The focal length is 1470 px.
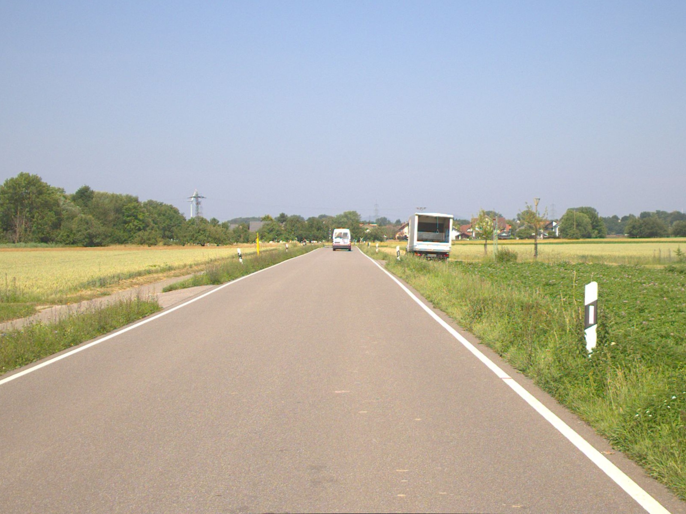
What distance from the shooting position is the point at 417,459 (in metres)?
10.0

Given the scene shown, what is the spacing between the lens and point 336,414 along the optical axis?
41.0 feet

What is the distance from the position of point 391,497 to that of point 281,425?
10.2 feet

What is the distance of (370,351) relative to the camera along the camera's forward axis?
19.1 metres

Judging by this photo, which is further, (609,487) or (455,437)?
(455,437)

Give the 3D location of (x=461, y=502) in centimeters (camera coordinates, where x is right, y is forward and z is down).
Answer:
(68, 847, 141)

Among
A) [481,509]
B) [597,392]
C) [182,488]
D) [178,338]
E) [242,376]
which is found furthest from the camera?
[178,338]

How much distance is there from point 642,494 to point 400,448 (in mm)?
2206

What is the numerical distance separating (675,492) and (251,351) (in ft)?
35.9

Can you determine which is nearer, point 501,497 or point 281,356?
point 501,497

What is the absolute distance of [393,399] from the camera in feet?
44.8

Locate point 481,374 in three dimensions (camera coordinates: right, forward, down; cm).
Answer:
(151, 1605, 128)

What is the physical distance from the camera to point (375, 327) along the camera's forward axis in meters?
24.0

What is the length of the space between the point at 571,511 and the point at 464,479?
1.15 m

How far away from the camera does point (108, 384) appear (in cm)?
1559

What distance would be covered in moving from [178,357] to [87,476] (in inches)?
371

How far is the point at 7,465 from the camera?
9.96m

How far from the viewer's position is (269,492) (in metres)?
8.63

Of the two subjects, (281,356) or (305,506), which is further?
(281,356)

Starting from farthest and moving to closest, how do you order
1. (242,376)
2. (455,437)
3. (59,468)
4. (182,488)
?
(242,376) > (455,437) > (59,468) > (182,488)

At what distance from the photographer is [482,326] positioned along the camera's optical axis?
23078 millimetres

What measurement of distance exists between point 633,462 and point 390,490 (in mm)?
2052

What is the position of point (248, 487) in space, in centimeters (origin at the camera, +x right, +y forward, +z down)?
(-58, 896, 139)
